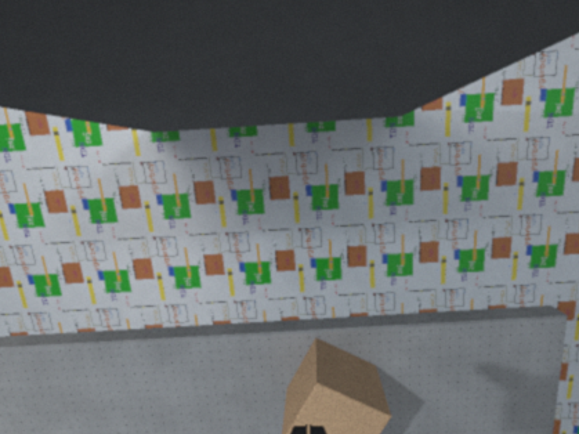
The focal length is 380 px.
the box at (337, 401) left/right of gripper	Right
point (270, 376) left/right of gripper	Left
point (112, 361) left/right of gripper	Left
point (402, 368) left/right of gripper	Right
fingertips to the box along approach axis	15.9cm
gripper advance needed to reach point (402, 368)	23.9cm
